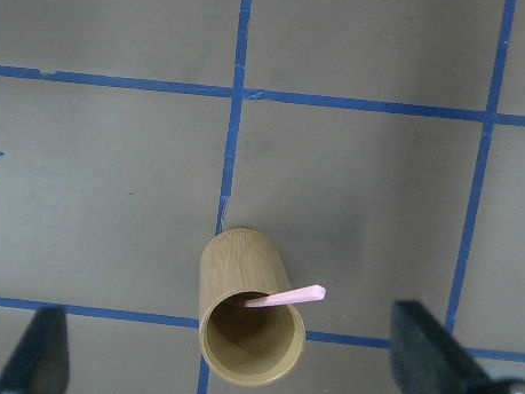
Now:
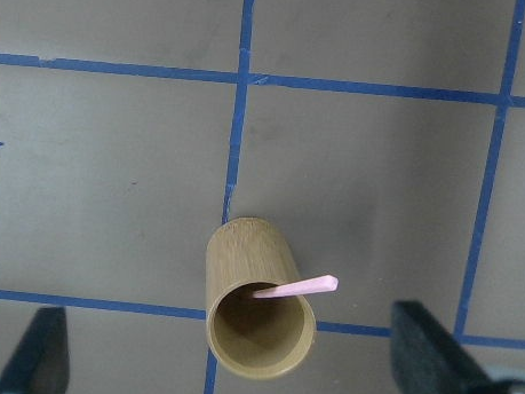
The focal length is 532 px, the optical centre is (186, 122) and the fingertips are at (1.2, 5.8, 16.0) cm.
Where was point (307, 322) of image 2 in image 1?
[297, 331]
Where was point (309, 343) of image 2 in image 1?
[298, 351]
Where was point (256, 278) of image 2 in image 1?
[248, 288]
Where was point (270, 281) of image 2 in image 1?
[261, 290]
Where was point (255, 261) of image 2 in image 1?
[247, 271]
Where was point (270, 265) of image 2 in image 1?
[262, 274]
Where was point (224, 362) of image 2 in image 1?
[216, 369]
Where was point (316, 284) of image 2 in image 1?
[306, 294]
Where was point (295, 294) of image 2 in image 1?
[285, 303]
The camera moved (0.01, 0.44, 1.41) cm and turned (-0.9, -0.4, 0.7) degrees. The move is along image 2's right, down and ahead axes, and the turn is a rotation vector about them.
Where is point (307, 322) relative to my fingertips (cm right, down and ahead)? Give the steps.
Match in image 1: (297, 331)
Lens distortion: small
Without the rotation = (297, 331) rotated by (0.9, 0.4, -0.7) degrees = (303, 320)
Shift in x = 303 - 307 = -4 px, too small to triangulate
Depth ~ 39.8 cm
Right of the camera = (x - centre x) * depth / focal length = (307 - 186) * 39.8 / 532 = 9.1 cm
Down from the camera = (y - centre y) * depth / focal length = (322 - 122) * 39.8 / 532 = 15.0 cm
Offset = (right, down, depth) - fingertips = (9.1, 15.0, 39.8) - (1.2, 5.8, 16.0) = (7.9, 9.2, 23.8) cm
Between the fingers? no
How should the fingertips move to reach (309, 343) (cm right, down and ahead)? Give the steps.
Match in image 1: (298, 351)
Lens distortion: small
Without the rotation = (298, 351) rotated by (0.9, 0.4, -0.7) degrees = (304, 340)
Shift in x = 304 - 309 = -5 px, too small to triangulate
Depth ~ 39.3 cm
Right of the camera = (x - centre x) * depth / focal length = (309 - 186) * 39.3 / 532 = 9.1 cm
Down from the camera = (y - centre y) * depth / focal length = (343 - 122) * 39.3 / 532 = 16.3 cm
Offset = (right, down, depth) - fingertips = (9.1, 16.3, 39.3) - (1.2, 5.8, 16.0) = (7.9, 10.5, 23.3) cm
Between the fingers? no
